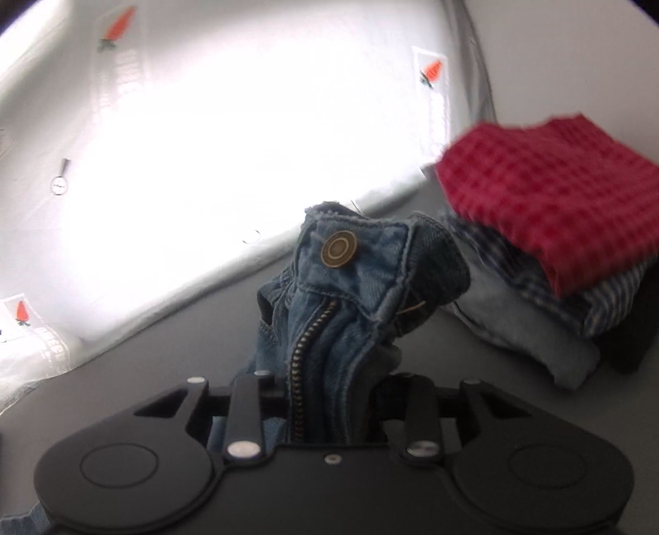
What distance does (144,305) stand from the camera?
0.461 meters

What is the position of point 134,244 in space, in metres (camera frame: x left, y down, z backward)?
(0.309, -0.065, -0.394)

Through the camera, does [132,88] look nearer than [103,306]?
Yes

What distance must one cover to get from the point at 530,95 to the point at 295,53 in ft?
1.253

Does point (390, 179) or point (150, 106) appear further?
point (390, 179)

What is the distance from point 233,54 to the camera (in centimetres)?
31.4

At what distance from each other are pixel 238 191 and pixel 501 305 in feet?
1.268

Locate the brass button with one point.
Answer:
[338,249]

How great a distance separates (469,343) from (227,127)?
40.8cm

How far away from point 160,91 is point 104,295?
13.28 inches

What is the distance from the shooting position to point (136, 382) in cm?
35.9

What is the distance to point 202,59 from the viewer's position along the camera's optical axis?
0.298 meters

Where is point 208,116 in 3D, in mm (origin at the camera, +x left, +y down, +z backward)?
(174, -235, -348)

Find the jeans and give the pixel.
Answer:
(350,288)

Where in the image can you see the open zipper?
(307, 353)

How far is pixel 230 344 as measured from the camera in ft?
1.220

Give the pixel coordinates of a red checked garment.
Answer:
(555, 202)

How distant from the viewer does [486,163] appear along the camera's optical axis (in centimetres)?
23.2

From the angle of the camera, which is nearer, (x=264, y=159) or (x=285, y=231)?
(x=264, y=159)

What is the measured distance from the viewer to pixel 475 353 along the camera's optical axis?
0.845 ft

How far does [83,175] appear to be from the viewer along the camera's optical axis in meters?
0.296
